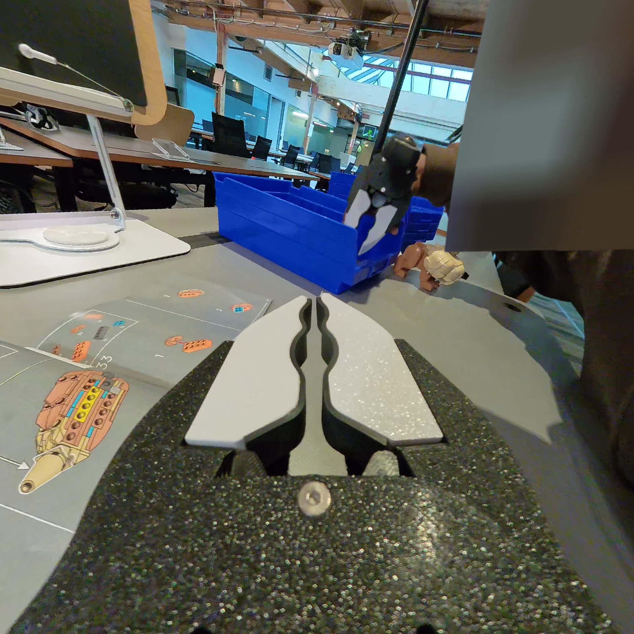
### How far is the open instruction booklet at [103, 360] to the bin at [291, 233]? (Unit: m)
It's about 0.285 m.

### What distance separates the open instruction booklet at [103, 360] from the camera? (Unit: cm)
I'd estimate 18.4 cm.

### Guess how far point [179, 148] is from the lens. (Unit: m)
Around 1.694 m.

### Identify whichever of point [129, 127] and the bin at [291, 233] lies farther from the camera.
Point [129, 127] is farther.

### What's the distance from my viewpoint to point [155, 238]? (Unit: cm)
About 40.1 cm from the camera.

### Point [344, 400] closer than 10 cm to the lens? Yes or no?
yes

